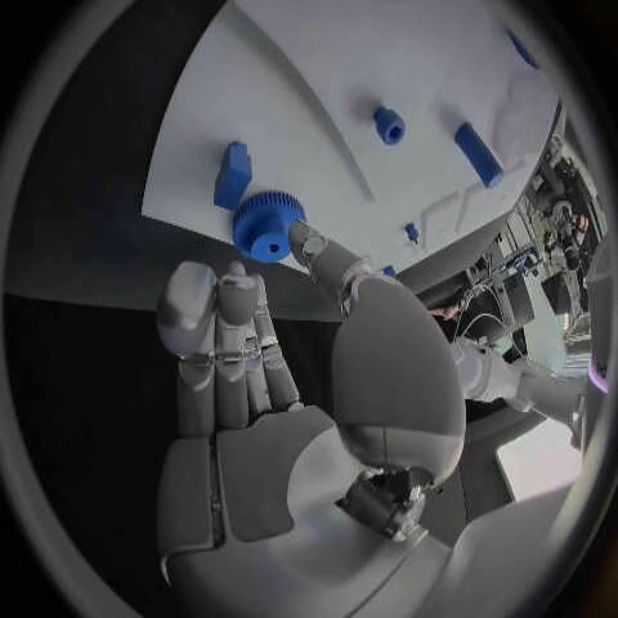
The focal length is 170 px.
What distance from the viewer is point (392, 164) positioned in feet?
0.32

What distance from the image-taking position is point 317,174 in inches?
4.20

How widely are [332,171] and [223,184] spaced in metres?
0.08

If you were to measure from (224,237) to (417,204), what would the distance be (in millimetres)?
195

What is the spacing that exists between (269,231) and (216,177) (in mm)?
45

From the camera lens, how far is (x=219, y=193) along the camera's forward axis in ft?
0.23

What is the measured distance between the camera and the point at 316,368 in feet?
3.18

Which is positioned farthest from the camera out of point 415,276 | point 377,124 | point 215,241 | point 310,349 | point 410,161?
point 310,349

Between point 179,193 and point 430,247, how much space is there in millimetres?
339

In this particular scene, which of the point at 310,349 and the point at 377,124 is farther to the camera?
the point at 310,349

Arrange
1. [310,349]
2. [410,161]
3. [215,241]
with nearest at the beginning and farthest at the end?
[410,161] → [215,241] → [310,349]

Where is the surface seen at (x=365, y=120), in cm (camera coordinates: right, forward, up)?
(3.1, 6.7, 7.9)

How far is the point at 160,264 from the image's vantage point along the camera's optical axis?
0.14 m

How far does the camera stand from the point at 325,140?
0.09m

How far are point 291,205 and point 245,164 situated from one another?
0.161ft

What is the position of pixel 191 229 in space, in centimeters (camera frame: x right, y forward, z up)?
(-9.1, 11.6, 5.0)

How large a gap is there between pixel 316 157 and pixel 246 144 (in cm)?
4.4

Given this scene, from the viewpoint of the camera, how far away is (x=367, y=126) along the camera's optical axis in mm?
71

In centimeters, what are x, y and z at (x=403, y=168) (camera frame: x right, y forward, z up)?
(7.3, 10.1, 8.3)

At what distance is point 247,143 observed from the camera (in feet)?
0.25

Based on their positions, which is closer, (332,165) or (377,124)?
(377,124)

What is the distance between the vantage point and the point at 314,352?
1004mm
